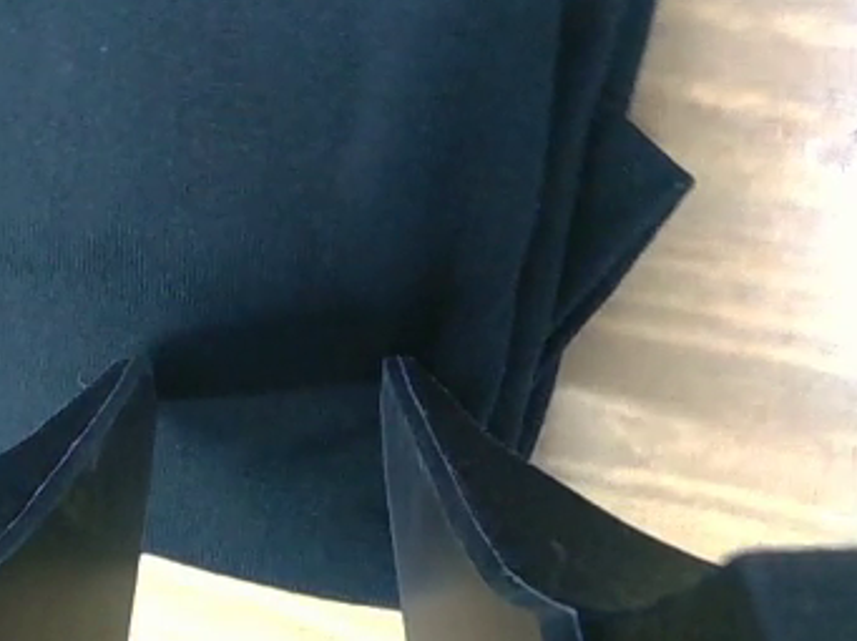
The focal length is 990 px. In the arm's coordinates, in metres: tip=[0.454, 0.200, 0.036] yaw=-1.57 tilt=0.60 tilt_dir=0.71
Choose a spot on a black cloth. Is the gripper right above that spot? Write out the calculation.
Black cloth: at (1, 18)
Where the gripper would land: (277, 366)
Gap right in the picture ≈ -0.045 m
Gap up in the picture ≈ 0.050 m
Picture right, in the arm's axes = (cos(yaw), sin(yaw)) = (cos(-1.57), sin(-1.57)) = (0.001, -1.000)
Picture up, in the arm's axes = (-sin(yaw), cos(yaw)) = (1.000, 0.001)
Move = gap right · picture right + gap up · picture up = -0.045 · (0.001, -1.000) + 0.050 · (1.000, 0.001) = (0.050, 0.045) m
Goal = tip + move = (0.454, 0.200) + (0.050, 0.045) = (0.504, 0.245) m
Length of the move = √(0.050² + 0.045²) = 0.067 m
Lined up (within 0.02 m)? 0.067 ≥ 0.02, so no
